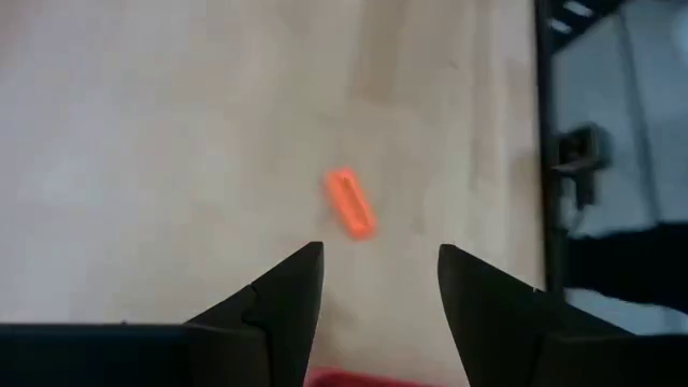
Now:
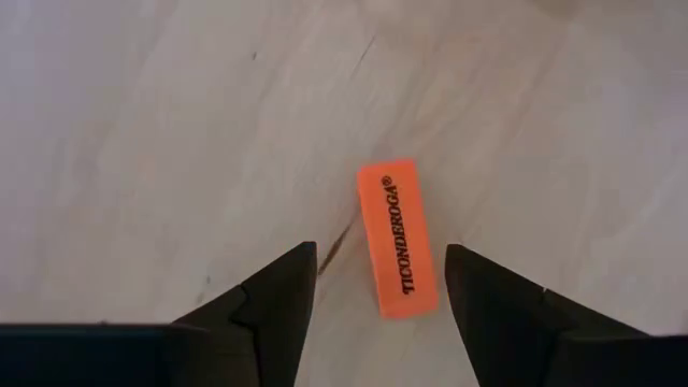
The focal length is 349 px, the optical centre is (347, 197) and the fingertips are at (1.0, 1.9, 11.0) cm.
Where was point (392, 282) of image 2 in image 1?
[353, 223]
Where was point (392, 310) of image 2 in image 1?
[356, 238]
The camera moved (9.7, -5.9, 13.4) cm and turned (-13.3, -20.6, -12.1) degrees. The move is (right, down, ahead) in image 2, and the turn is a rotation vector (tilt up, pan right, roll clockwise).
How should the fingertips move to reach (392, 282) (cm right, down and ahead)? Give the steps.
Match in image 1: (353, 223)
Lens distortion: small
With the camera's turn undone = (353, 223) rotated by (13.3, 20.6, 12.1) degrees = (488, 155)
Parallax in y = 155 - 282 = -127 px
Pixels from centre = 155 - 197 = -42 px
Depth = (focal length × move down - pixels from centre × move ahead) / parallax = (349 × (-5.9) - (-42) × 13.4) / (-127) = (-2059.1 - (-562.8)) / (-127) = -1496.3 / (-127) = 11.8 cm
Right of the camera = (x - centre x) × depth / focal length = (392 - 347) × 11.8 / 349 = 1.5 cm
Down from the camera = (y - centre y) × depth / focal length = (282 - 197) × 11.8 / 349 = 2.9 cm
From the fingertips = (right, down, depth) - fingertips = (1.5, 2.9, 11.8) - (1.0, 1.9, 11.0) = (0.5, 1.0, 0.8) cm
If I closed now, would that point be between the fingertips? maybe
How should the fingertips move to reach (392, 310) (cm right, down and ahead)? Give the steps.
Match in image 1: (356, 238)
Lens distortion: small
With the camera's turn undone = (356, 238) rotated by (13.3, 20.6, 12.1) degrees = (487, 172)
Parallax in y = 172 - 310 = -138 px
Pixels from centre = 172 - 197 = -25 px
Depth = (focal length × move down - pixels from centre × move ahead) / parallax = (349 × (-5.9) - (-25) × 13.4) / (-138) = (-2059.1 - (-335)) / (-138) = -1724.1 / (-138) = 12.5 cm
Right of the camera = (x - centre x) × depth / focal length = (392 - 347) × 12.5 / 349 = 1.6 cm
Down from the camera = (y - centre y) × depth / focal length = (310 - 197) × 12.5 / 349 = 4.0 cm
From the fingertips = (right, down, depth) - fingertips = (1.6, 4.0, 12.5) - (1.0, 1.9, 11.0) = (0.6, 2.1, 1.5) cm
If I closed now, would that point be between the fingertips? no
